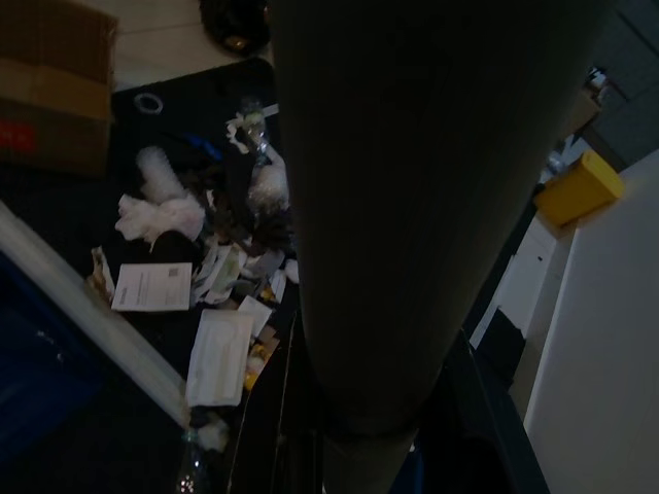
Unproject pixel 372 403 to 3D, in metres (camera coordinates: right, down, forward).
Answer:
(0.007, 0.026, 0.070)

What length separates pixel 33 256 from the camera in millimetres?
805

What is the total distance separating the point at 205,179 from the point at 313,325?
0.998 metres

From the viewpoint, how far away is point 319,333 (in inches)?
2.46

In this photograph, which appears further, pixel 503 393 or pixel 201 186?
pixel 201 186

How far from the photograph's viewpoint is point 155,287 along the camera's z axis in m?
0.846

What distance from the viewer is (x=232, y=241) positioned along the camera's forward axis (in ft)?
3.207

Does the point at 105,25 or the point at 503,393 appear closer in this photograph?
the point at 503,393

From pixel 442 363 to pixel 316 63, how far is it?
0.166ft

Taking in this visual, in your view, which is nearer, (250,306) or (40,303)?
(40,303)

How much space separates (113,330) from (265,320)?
11.77 inches

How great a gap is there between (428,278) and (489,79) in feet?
0.085

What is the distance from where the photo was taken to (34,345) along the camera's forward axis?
740mm

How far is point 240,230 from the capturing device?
39.15 inches

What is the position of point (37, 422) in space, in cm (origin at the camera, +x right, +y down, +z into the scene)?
(-47.1, 29.0, 69.4)

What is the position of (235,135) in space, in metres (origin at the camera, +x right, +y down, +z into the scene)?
(-0.263, -0.312, 1.212)

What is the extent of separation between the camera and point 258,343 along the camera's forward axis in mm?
917

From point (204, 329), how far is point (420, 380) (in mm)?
853

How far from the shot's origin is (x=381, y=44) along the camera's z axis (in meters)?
0.043

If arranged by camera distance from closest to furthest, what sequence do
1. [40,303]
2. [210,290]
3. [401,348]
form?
[401,348] → [40,303] → [210,290]

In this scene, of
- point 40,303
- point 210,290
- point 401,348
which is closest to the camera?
point 401,348

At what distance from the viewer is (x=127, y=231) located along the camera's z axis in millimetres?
889
